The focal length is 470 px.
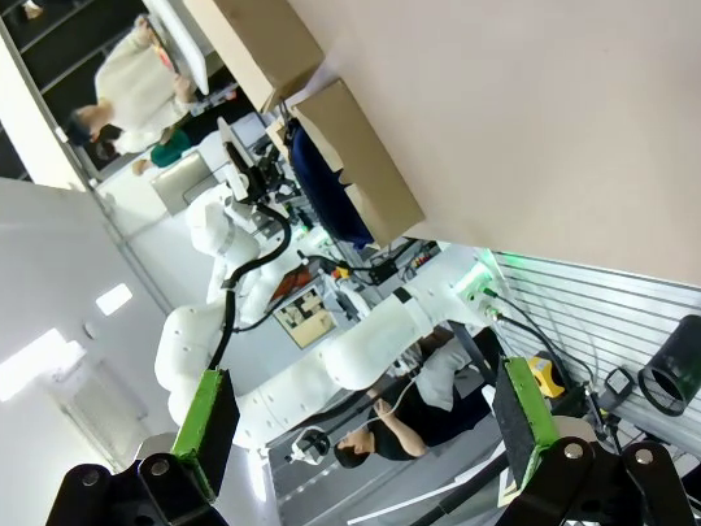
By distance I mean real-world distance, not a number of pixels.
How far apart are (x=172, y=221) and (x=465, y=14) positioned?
19.372ft

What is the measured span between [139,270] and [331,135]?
5393mm

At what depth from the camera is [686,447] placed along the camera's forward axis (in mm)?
609

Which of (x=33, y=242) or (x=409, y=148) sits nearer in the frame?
(x=409, y=148)

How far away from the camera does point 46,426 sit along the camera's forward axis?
2.100 m

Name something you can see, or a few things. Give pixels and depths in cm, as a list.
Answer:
- box [362,162]: 65.3 cm
- navy case [317,183]: 68.2 cm

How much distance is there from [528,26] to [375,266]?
2137 millimetres

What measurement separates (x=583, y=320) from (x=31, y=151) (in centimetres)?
640.0

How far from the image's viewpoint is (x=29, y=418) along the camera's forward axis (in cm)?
200.6

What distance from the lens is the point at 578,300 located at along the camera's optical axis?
723 mm

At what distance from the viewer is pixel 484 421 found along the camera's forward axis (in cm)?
333.5

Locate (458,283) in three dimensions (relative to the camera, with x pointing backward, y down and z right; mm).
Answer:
(-936, 42, 218)

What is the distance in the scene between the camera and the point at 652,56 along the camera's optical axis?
209 millimetres

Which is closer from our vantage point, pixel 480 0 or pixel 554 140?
pixel 480 0

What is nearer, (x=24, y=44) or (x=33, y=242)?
(x=33, y=242)

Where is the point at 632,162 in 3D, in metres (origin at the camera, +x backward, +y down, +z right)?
(-0.276, -0.066, 0.191)

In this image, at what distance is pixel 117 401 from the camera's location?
9.874 feet

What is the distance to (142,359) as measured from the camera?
12.685 ft
